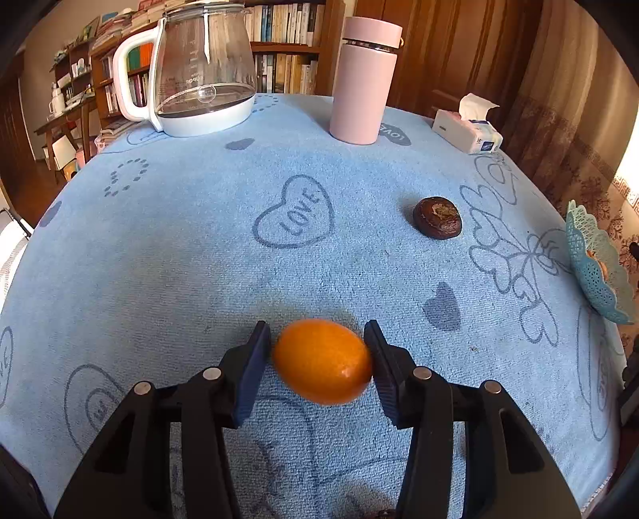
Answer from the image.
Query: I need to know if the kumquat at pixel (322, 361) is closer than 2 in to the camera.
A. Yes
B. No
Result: B. No
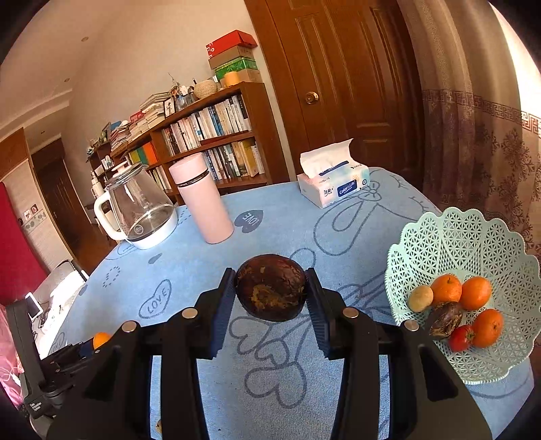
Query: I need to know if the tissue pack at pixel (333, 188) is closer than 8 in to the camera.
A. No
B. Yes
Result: A. No
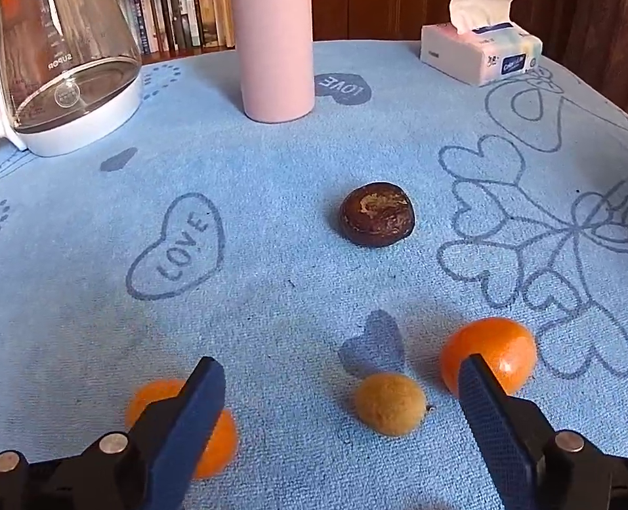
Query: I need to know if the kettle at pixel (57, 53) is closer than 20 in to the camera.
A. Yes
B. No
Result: A. Yes
